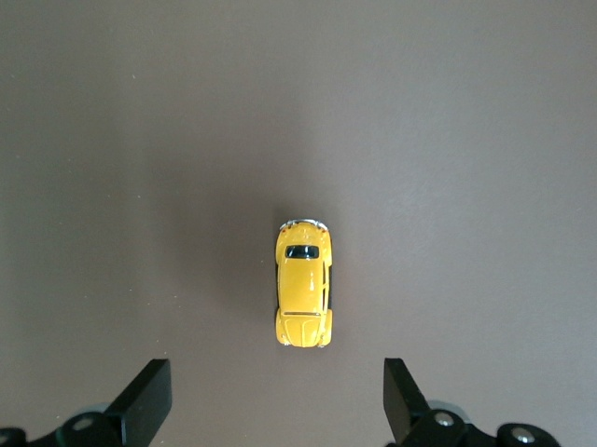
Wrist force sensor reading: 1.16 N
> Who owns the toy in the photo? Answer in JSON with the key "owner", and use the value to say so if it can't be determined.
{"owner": "can't tell from the photo"}
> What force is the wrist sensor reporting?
The wrist sensor is reporting a force of 1.16 N.
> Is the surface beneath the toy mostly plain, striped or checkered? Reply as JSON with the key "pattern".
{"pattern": "plain"}
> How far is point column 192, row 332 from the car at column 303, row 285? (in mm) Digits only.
125
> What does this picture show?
A small yellow toy car lies on a plain grey-brown surface, with two black gripper fingers reaching in from the bottom corners.
